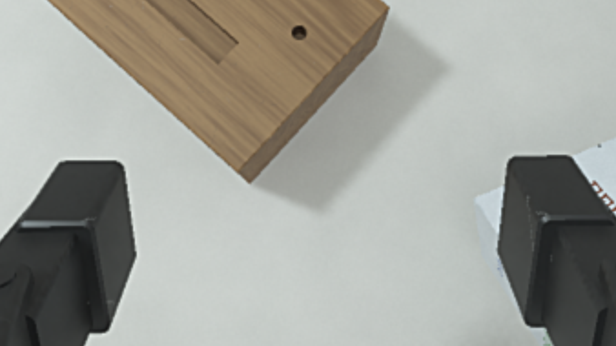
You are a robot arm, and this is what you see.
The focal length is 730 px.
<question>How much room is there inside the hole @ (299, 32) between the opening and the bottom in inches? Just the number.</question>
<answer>0.4</answer>
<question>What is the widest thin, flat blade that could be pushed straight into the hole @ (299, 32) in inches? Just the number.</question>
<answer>0.2</answer>
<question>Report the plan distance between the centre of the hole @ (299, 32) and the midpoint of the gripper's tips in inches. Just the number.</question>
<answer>2.5</answer>
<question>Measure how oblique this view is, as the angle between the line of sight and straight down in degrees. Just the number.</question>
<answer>5</answer>
